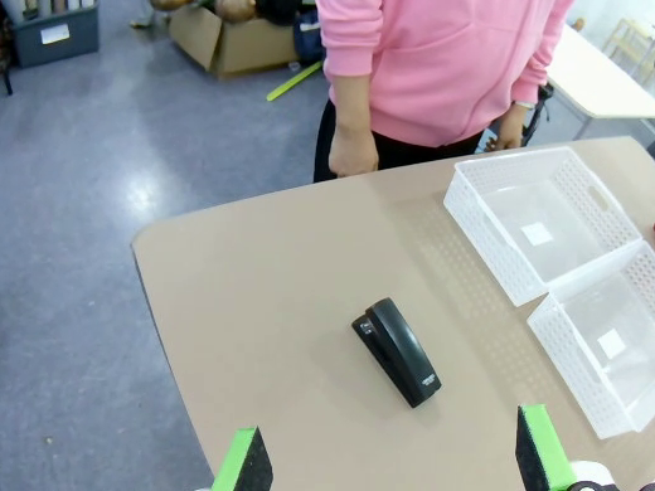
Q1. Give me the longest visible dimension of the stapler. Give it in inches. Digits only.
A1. 4

